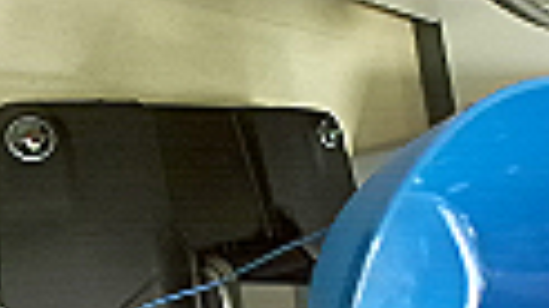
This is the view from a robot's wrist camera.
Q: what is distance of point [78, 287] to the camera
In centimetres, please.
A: 46.5
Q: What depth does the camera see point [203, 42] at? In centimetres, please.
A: 102.4
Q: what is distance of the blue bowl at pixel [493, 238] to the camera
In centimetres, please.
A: 19.5
